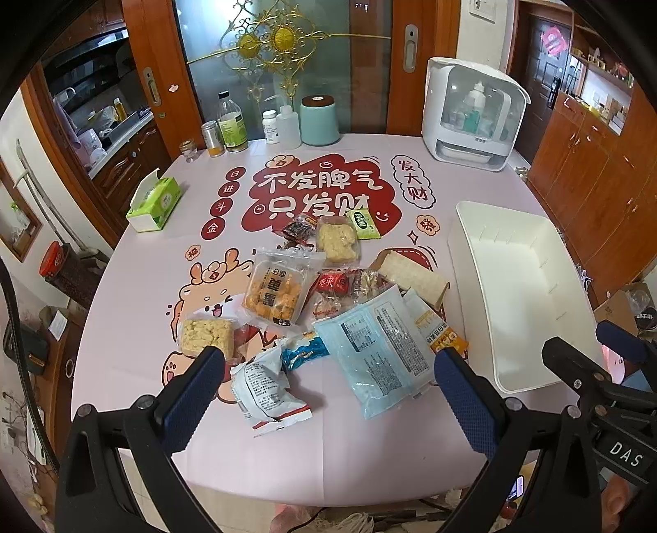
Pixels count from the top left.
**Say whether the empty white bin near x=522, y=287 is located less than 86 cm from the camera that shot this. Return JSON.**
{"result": true}

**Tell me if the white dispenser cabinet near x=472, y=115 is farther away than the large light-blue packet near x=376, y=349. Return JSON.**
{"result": true}

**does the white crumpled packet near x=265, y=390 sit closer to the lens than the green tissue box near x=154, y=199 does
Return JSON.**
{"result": true}

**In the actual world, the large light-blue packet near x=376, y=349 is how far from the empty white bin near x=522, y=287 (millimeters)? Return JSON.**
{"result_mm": 318}

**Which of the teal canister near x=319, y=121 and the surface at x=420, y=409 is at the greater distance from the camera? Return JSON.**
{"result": "teal canister near x=319, y=121"}

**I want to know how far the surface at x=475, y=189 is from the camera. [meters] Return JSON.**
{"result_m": 0.525}

